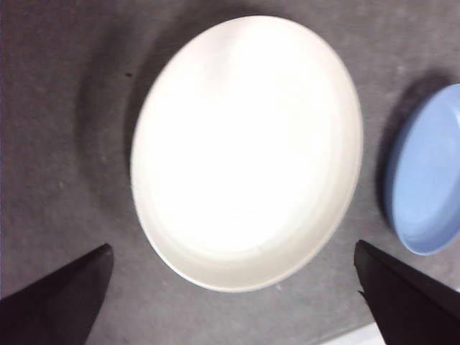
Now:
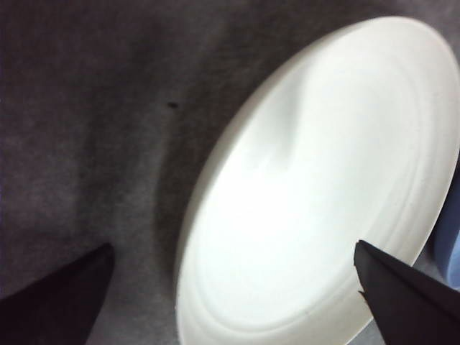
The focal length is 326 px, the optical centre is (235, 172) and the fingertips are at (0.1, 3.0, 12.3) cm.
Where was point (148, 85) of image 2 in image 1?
[113, 63]
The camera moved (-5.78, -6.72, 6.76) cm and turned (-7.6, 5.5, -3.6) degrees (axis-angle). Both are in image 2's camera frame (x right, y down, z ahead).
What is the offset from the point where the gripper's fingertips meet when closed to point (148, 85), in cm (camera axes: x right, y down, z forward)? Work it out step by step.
Match in image 1: (113, 63)
Lens distortion: small
Corrected for the turn = (113, 63) rotated by (7.6, -5.5, 3.6) degrees = (77, -3)
Parallax in y = -3 - 85 = -88 px
Pixels from centre = -3 - 172 = -175 px
Depth = (focal length * move down - pixels from centre * move ahead) / parallax = (326 * (-6.72) - (-175) * 6.76) / (-88) = (-2190.72 - (-1183)) / (-88) = -1007.72 / (-88) = 11.5 cm
Right of the camera = (x - centre x) * depth / focal length = (148 - 235) * 11.5 / 326 = -3.1 cm
Down from the camera = (y - centre y) * depth / focal length = (85 - 172) * 11.5 / 326 = -3.1 cm
From the fingertips = (right, down, depth) - fingertips = (-3.1, -3.1, 11.5) - (0.1, 3.0, 12.3) = (-3.2, -6.1, -0.8) cm
Between the fingers? no
